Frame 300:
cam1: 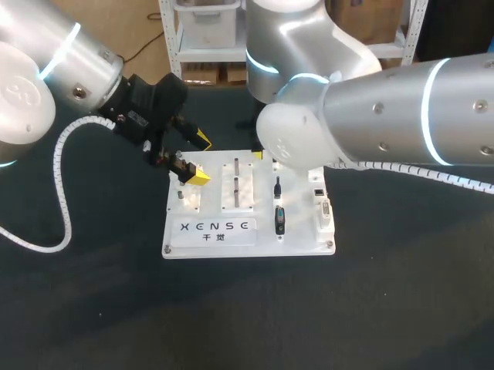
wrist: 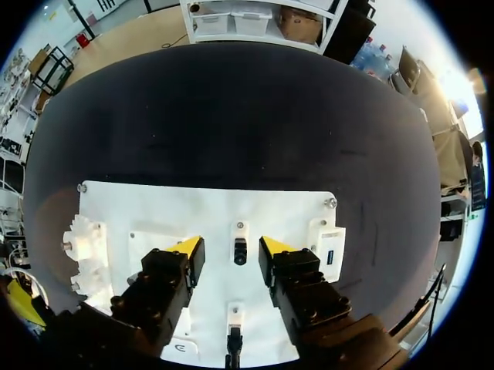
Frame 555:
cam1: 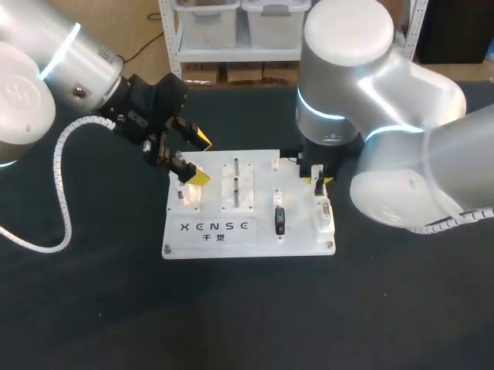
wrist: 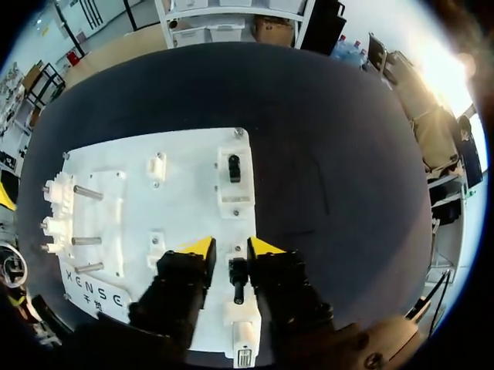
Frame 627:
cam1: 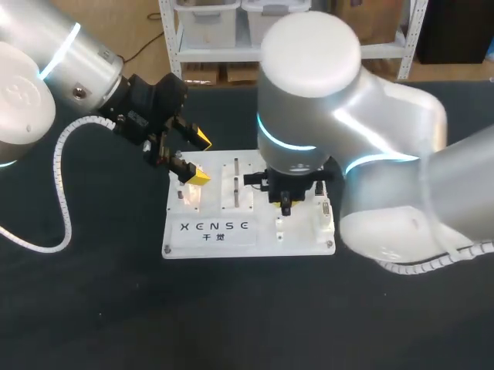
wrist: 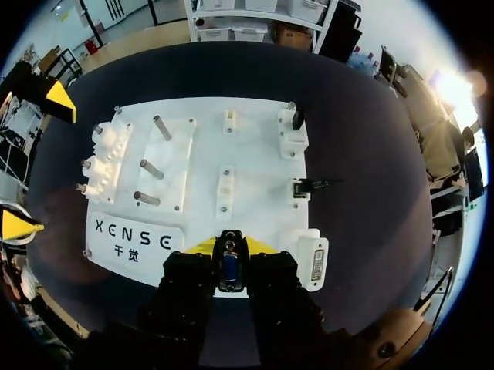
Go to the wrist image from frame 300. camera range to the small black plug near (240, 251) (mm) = 101
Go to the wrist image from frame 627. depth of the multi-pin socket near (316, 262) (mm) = 100
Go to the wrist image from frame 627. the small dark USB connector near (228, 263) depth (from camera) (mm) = 84
